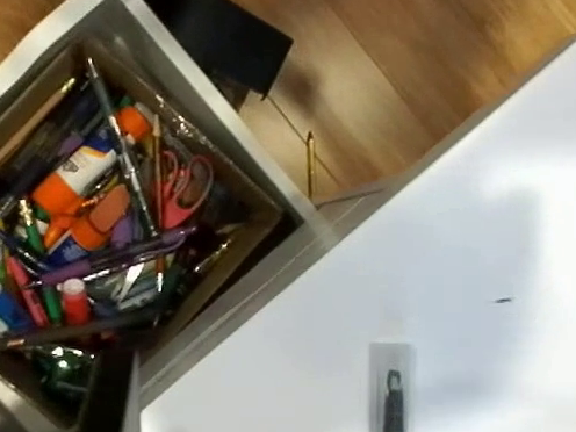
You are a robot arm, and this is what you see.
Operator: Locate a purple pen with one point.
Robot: (110, 261)
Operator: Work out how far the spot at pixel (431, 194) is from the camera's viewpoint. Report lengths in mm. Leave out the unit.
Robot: 358
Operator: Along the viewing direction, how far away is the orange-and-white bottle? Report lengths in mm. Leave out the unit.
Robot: 644
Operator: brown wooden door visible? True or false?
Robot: false
